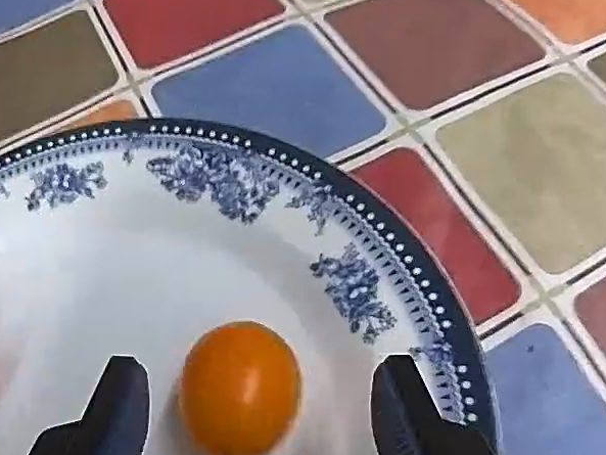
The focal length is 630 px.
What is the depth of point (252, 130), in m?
0.223
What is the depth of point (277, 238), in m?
0.186
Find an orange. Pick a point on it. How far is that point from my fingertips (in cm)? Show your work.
Where the fingertips would meet: pixel (265, 378), depth ≈ 12.9 cm
Orange: pixel (241, 377), depth ≈ 14.2 cm
Ahead = object depth - fingertip depth = 14.2 - 12.9 = 1.3 cm
Right of the fingertips ≈ -0.5 cm
Down from the fingertips ≈ 0.4 cm
Total distance = √(ahead² + right² + down²) = √(1.3² + (-0.5)² + 0.4²) = 1.4 cm
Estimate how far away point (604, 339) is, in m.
0.160
